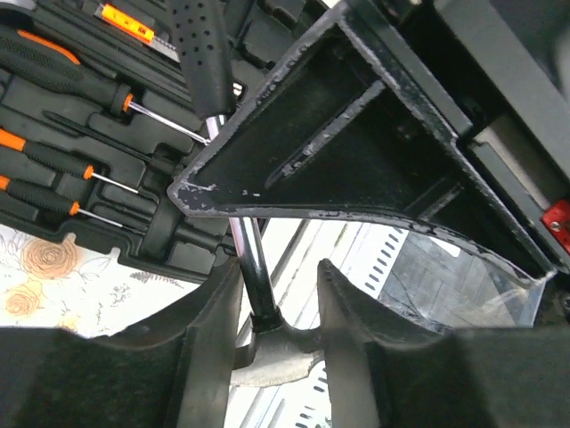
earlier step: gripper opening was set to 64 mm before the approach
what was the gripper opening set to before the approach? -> 64 mm
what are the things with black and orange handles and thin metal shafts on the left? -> they're screwdrivers sitting in a black tool case.
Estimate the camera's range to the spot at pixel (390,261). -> The spot at pixel (390,261) sits about 430 mm away.
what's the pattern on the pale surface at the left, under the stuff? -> orange-ish flowers on white
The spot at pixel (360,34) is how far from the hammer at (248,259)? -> I'd say 83 mm.
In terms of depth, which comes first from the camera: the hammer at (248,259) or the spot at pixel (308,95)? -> Closer: the spot at pixel (308,95)
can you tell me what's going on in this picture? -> a black gripper is around a hammer with a black handle and shiny metal shaft, with an open toolkit of screwdrivers and other tools behind it.
